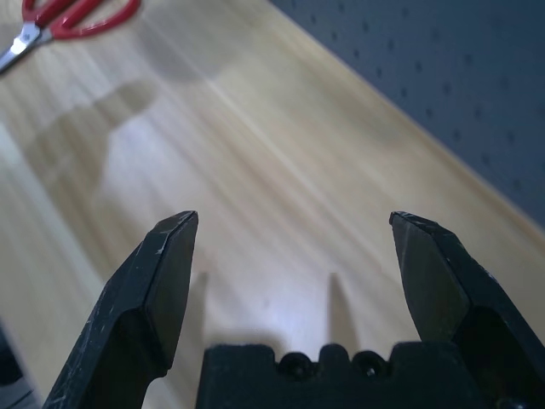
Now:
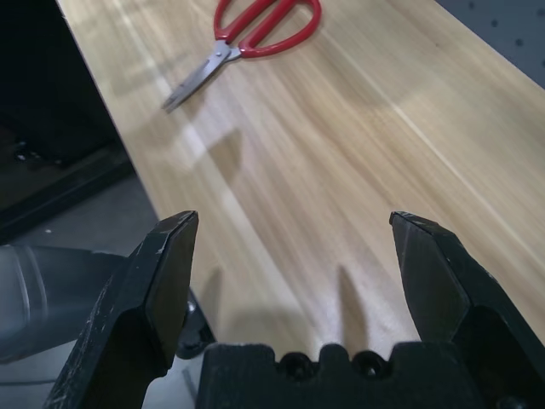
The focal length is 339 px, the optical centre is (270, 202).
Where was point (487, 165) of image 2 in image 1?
[290, 128]
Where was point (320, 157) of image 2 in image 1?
[132, 133]
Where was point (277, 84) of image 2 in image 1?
[92, 66]
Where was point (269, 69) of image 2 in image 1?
[84, 52]
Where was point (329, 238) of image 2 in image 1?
[137, 210]
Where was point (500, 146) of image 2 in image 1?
[301, 110]
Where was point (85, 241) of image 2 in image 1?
out of view
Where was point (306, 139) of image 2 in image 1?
[119, 117]
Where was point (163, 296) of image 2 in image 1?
on the gripper
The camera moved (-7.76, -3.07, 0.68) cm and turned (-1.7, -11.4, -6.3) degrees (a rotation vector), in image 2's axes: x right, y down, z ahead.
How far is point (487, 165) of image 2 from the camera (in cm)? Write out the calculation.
Same point in image 1: (290, 128)
Lens distortion: small
With the camera's turn undone = (290, 128) rotated by (1.7, 11.4, 6.3) degrees = (369, 121)
Shift in x = 369 - 487 = -118 px
Pixels from centre = 369 - 270 = 99 px
Depth = (focal length · move right - pixels from centre · move ahead) / shift = (339 · (-7.76) - 99 · 0.68) / (-118) = (-2630.64 - 67.32) / (-118) = -2697.96 / (-118) = 22.9 cm
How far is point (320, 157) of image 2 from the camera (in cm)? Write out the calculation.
Same point in image 1: (132, 133)
Lens distortion: small
With the camera's turn undone = (132, 133) rotated by (1.7, 11.4, 6.3) degrees = (213, 116)
Shift in x = 213 - 320 = -107 px
Pixels from centre = 213 - 270 = -57 px
Depth = (focal length · move right - pixels from centre · move ahead) / shift = (339 · (-7.76) - (-57) · 0.68) / (-107) = (-2630.64 - (-38.76)) / (-107) = -2591.88 / (-107) = 24.2 cm
